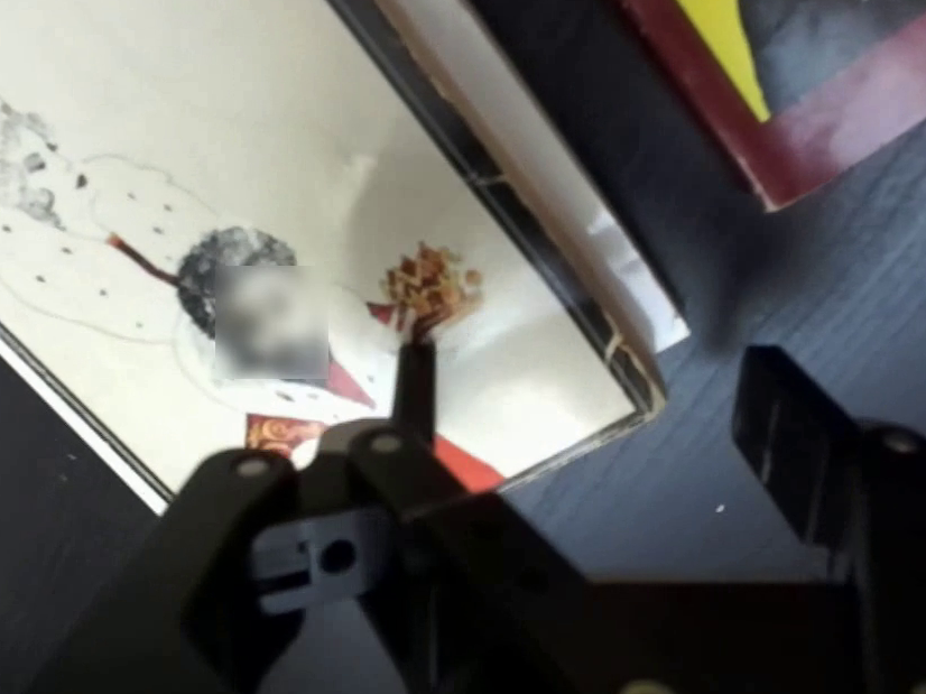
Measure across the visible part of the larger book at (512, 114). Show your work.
True size ≈ 1.3 cm
Edge pixels: (480, 138), (535, 99)
Size in pixels = √((535 - 480)² + (138 - 99)²) = 67 px
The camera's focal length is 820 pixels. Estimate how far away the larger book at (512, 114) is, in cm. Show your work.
Distance = focal length × true size / size in pixels = 820 × 1.3 / 67 = 15.9 cm
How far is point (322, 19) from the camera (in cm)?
15.4
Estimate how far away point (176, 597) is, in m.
0.090
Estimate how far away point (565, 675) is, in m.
0.071
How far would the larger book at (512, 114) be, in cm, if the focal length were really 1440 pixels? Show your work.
Distance = focal length × true size / size in pixels = 1440 × 1.3 / 67 = 27.9 cm
